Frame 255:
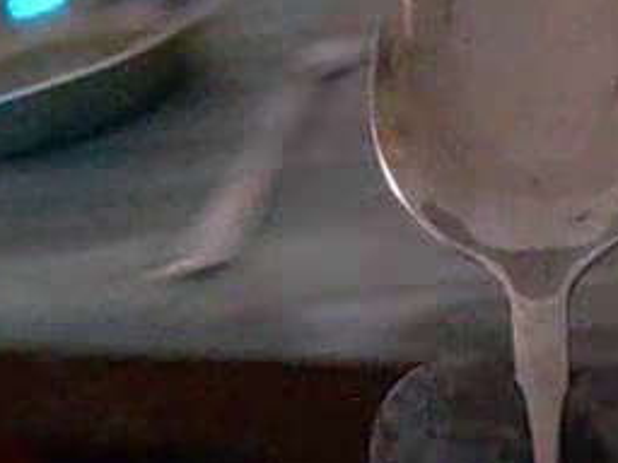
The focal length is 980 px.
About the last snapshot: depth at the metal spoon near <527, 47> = 120 millimetres
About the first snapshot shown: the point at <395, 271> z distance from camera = 255 millimetres
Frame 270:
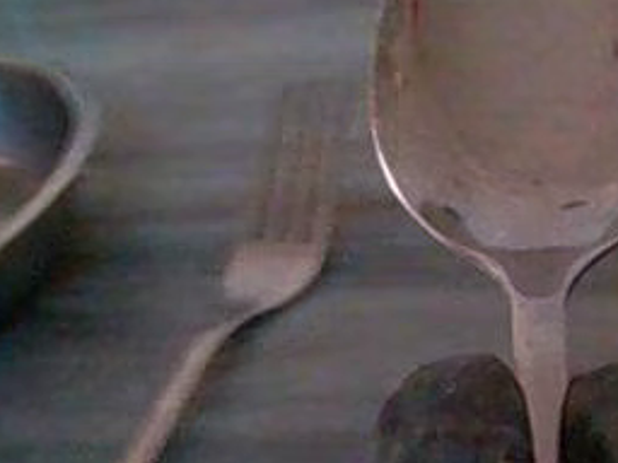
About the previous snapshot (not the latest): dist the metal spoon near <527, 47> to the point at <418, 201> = 23 millimetres
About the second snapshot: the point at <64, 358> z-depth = 228 millimetres
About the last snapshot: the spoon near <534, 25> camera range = 125 millimetres
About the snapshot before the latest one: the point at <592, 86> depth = 118 millimetres
